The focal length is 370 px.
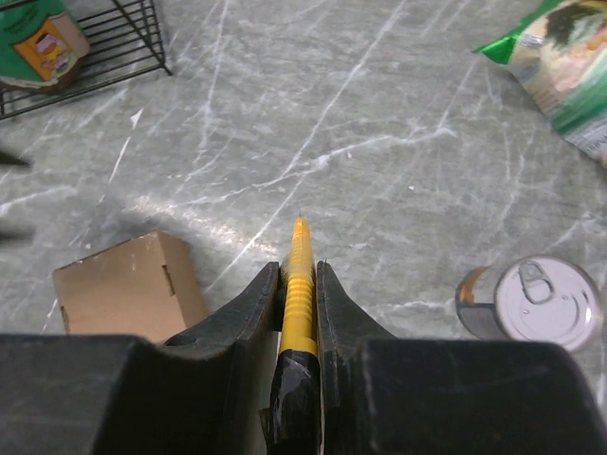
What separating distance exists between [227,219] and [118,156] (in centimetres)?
15.8

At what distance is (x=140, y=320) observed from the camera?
33.7 cm

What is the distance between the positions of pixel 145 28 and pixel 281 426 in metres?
0.53

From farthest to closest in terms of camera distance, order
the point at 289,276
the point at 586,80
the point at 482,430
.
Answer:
the point at 586,80 > the point at 289,276 > the point at 482,430

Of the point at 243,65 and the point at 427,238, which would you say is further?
the point at 243,65

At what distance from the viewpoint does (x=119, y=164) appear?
1.438 feet

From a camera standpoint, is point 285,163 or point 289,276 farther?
point 285,163

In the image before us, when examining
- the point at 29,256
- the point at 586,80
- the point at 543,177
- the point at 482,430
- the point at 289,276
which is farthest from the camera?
the point at 29,256

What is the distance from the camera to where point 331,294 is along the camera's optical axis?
0.350 feet

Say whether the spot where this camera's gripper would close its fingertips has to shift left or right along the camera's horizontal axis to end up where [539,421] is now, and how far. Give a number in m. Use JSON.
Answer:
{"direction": "right", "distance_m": 0.024}

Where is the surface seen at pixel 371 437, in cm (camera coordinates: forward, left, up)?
(3.0, -0.5, -1.7)

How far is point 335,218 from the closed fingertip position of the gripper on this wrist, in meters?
0.26

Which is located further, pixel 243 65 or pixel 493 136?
pixel 243 65

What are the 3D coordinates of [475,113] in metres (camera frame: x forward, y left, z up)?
(0.414, -0.184, 0.125)

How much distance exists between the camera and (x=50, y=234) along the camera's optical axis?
0.43 m

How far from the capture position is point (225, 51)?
1.496 feet

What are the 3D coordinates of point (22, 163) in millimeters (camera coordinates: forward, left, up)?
(323, 252, 54)

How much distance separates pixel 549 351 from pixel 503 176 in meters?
0.41

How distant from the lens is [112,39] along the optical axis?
469 millimetres

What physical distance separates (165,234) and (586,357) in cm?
43.0

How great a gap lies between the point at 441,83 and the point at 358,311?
1.317 ft

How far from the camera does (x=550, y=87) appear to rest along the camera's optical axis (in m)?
0.34

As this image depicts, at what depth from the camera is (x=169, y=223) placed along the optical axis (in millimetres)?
419

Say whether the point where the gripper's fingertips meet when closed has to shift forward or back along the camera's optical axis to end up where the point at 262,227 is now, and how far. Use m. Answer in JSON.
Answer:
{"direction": "forward", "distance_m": 0.260}

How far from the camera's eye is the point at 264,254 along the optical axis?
40.3cm

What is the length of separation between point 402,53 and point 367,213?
19.8 cm

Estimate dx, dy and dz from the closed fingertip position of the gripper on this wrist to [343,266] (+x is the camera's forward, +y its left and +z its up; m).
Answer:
(0.244, -0.040, -0.025)
